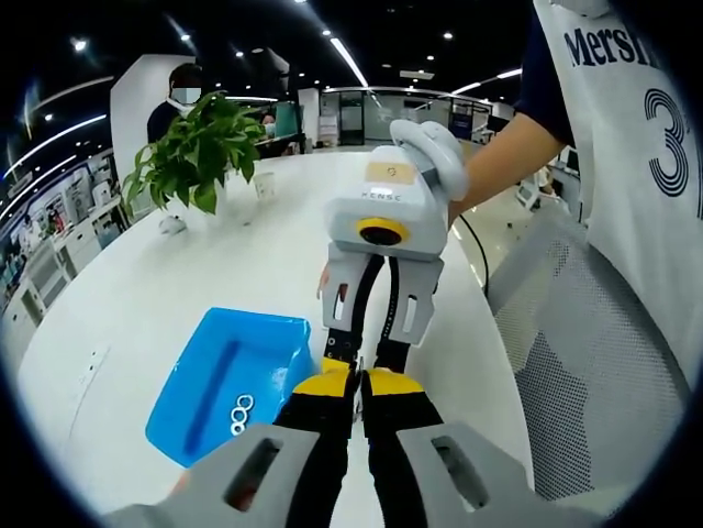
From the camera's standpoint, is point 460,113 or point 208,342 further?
point 460,113

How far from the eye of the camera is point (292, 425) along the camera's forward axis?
0.198ft

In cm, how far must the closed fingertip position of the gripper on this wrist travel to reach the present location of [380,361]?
3.8

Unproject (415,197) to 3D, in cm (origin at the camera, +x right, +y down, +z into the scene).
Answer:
(2.9, -3.3, 10.6)

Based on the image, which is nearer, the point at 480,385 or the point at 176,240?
the point at 480,385

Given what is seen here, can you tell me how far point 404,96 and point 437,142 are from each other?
6699 mm

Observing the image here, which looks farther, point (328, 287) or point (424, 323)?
point (328, 287)

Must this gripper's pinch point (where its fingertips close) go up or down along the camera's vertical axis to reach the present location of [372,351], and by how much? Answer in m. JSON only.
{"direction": "down", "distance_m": 0.036}

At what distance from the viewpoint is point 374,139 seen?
568.3 cm

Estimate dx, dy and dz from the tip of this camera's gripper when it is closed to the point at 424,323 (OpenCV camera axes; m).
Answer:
(0.044, -0.018, 0.036)

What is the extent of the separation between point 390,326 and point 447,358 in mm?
122

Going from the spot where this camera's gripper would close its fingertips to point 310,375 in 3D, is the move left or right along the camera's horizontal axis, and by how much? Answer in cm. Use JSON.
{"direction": "left", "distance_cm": 5.0}

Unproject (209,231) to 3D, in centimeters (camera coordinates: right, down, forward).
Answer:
(-38.1, -8.7, 51.1)

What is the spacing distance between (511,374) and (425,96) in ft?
22.292

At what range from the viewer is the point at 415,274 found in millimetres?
160

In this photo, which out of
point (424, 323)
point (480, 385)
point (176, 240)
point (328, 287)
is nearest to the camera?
point (424, 323)

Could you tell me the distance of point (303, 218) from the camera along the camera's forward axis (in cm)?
53.9

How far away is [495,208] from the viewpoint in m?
2.796

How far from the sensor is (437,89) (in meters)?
4.623

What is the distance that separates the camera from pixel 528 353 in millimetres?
224

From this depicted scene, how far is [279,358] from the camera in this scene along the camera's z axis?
230 millimetres

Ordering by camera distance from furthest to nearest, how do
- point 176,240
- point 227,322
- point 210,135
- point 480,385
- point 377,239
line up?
point 176,240
point 210,135
point 227,322
point 480,385
point 377,239

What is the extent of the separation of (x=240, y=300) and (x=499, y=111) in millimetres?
7106

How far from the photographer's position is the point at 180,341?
0.771 ft

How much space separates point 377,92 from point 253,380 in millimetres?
6758

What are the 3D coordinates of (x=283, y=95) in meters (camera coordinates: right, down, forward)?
(-0.595, -1.399, 1.468)

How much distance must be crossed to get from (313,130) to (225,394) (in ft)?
22.230
